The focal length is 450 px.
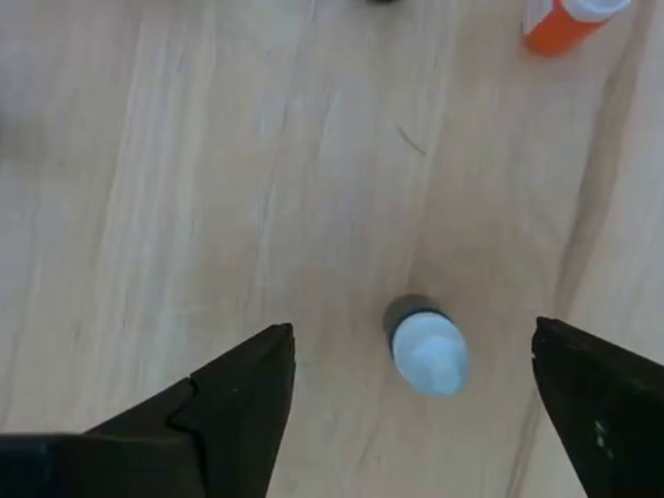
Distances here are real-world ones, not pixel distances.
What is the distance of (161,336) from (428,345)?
8.7 centimetres

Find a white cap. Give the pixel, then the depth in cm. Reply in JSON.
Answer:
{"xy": [428, 350], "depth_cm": 10.1}

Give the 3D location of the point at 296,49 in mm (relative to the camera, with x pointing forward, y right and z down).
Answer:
(139, -11, -61)

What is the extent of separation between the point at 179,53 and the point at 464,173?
9.5 centimetres

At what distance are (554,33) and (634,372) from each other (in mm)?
97

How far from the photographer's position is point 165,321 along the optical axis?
14.5cm

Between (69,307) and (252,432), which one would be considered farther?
(69,307)

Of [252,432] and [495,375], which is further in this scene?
[495,375]

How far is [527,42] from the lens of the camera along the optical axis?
0.134 metres

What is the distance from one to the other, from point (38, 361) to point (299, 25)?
0.132 metres

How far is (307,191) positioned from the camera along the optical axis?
0.462 feet

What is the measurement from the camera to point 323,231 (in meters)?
0.141

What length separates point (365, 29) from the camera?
13.8 cm

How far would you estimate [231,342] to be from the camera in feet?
0.474

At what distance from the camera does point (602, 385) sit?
7.4cm

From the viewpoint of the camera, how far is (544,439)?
0.469 feet

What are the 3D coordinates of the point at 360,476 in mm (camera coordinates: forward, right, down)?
(145, 9, 75)
